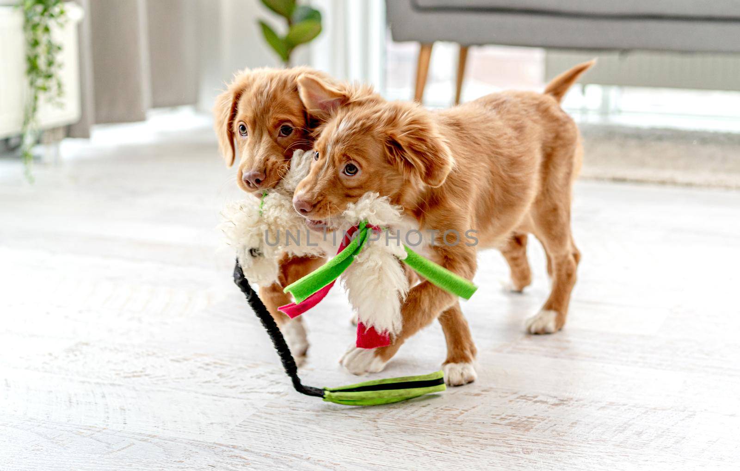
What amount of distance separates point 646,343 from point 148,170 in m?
2.36

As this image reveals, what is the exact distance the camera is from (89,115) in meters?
3.49

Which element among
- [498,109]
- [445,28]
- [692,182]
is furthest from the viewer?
[445,28]

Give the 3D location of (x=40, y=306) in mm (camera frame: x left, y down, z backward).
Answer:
(696, 150, -1625)

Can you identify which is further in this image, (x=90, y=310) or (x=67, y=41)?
(x=67, y=41)

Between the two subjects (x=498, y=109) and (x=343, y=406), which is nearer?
(x=343, y=406)

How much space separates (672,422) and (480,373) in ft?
1.04

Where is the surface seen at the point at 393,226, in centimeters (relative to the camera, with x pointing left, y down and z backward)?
(-4, -1, -113)

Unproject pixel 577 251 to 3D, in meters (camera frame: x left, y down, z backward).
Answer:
(-0.45, 0.03, -1.67)

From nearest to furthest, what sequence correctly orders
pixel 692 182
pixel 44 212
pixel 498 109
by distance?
1. pixel 498 109
2. pixel 44 212
3. pixel 692 182

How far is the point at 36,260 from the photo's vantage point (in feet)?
6.40

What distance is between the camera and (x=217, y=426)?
3.68 feet

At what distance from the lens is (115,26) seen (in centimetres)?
368

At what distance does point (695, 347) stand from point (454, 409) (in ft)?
1.80

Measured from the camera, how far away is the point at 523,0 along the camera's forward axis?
3395 mm

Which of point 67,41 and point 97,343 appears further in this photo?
point 67,41

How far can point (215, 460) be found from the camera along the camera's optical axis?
40.4 inches

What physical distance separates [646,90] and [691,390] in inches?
195

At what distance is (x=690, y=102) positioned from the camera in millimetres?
5430

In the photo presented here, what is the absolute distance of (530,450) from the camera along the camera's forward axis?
106 centimetres

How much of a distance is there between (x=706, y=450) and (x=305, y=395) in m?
0.59

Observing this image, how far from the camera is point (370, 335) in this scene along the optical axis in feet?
3.70

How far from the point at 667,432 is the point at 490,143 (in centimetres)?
53
